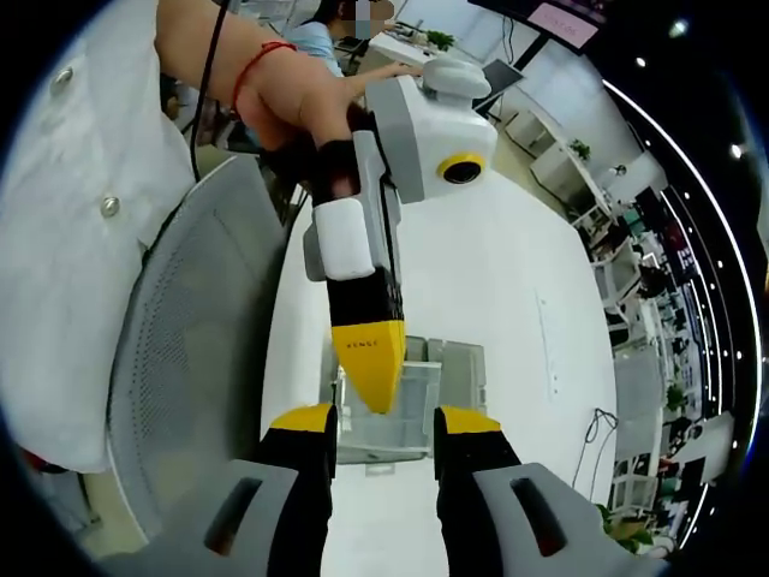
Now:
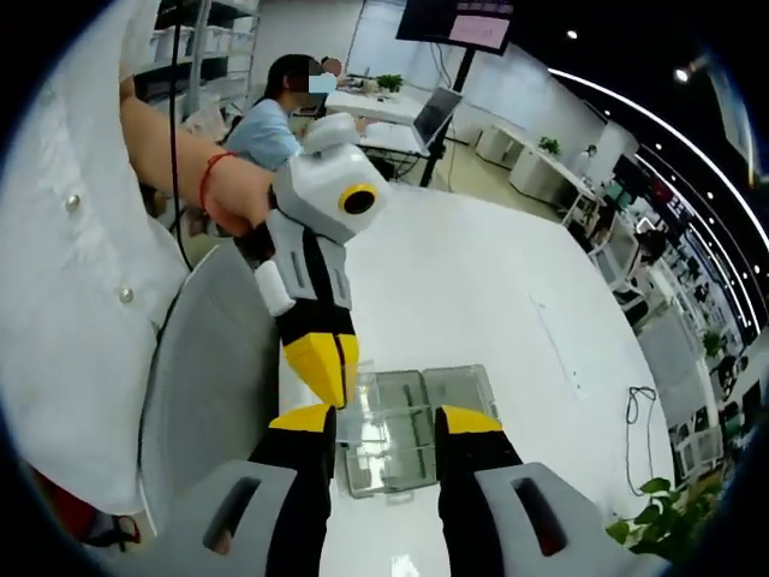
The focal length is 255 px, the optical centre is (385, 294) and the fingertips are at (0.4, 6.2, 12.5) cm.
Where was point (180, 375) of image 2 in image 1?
[165, 306]
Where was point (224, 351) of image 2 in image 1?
[218, 278]
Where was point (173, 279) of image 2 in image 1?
[176, 187]
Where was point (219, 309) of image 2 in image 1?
[222, 229]
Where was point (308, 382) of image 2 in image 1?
[355, 374]
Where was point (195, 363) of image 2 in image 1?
[184, 291]
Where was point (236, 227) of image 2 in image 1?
[271, 136]
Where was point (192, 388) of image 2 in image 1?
[177, 322]
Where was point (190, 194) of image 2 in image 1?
[219, 83]
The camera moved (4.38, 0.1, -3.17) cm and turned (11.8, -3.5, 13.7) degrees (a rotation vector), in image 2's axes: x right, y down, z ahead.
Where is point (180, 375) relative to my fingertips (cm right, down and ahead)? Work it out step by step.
Same point in image 1: (165, 306)
Lens distortion: too large to triangulate
Estimated depth: about 19.3 cm
Right of the camera: about -21.5 cm
Down from the camera: about 8.6 cm
Offset = (right, down, depth) - fingertips = (-21.5, 8.6, 19.3) - (0.4, 6.2, 12.5) = (-21.9, 2.4, 6.8) cm
If I closed now, would that point be between the fingertips? no
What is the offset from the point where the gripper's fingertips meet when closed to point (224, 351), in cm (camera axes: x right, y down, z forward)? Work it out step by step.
Same point in image 1: (218, 278)
Lens distortion: too large to triangulate
Estimated depth: about 27.2 cm
Right of the camera: about -20.6 cm
Down from the camera: about 7.3 cm
Offset = (right, down, depth) - fingertips = (-20.6, 7.3, 27.2) - (0.4, 6.2, 12.5) = (-21.0, 1.1, 14.7) cm
If I closed now, would that point be between the fingertips? no
